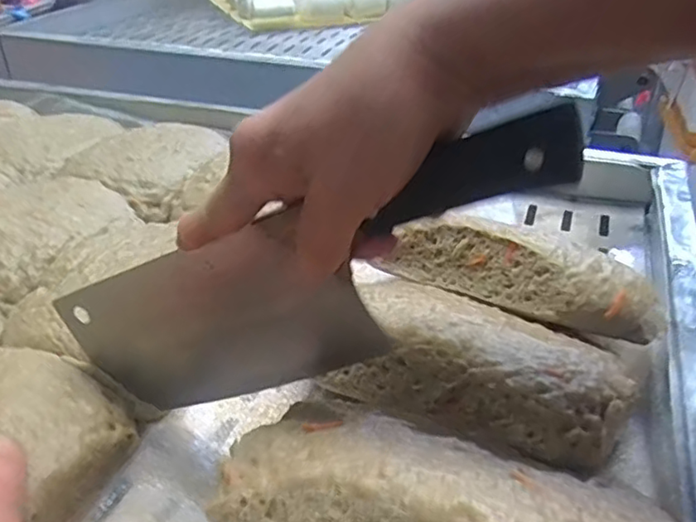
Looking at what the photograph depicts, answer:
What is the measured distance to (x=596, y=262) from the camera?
345mm

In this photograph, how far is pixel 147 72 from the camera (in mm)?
992

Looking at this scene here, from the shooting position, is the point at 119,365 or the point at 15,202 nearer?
the point at 119,365

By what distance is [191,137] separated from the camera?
653 mm

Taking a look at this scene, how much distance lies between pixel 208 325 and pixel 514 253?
0.175 metres

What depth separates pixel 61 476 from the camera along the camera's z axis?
0.963 ft

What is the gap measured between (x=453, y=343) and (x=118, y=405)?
0.192 meters

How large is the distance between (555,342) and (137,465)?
0.234 m

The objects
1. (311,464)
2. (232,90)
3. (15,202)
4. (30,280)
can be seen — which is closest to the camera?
(311,464)

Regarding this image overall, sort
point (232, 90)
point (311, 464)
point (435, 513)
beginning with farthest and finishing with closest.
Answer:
point (232, 90), point (311, 464), point (435, 513)

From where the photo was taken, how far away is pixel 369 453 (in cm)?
23.7

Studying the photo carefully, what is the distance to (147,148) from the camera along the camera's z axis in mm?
611

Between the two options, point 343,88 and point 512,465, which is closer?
point 343,88

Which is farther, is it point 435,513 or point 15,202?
point 15,202

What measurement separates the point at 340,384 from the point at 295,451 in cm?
8.5

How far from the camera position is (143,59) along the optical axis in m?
0.971

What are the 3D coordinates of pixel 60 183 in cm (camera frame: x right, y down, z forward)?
(-26.0, -7.0, 54.9)

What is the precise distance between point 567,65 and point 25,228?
41.1 centimetres

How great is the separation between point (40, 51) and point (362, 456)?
3.469ft

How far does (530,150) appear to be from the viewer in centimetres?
22.9

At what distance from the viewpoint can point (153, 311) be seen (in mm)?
333

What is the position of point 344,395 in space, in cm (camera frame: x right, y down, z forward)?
(-0.2, 7.1, 32.5)

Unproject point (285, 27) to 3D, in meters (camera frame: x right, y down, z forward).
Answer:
(-0.123, -0.458, 1.209)
